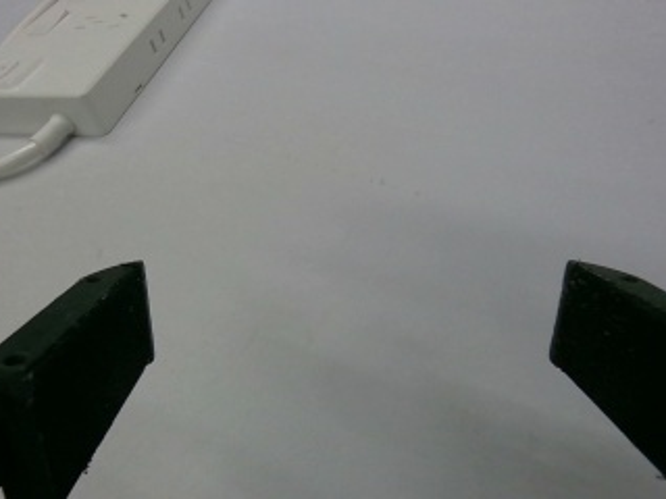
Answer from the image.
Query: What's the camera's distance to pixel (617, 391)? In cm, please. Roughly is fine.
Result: 8 cm.
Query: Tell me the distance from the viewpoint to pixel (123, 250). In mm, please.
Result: 176 mm.
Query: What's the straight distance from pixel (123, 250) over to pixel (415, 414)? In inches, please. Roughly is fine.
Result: 5 in.
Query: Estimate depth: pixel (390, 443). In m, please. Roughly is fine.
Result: 0.12 m.
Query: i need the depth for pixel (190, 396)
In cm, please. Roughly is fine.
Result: 13 cm.
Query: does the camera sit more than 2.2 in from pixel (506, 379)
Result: Yes.
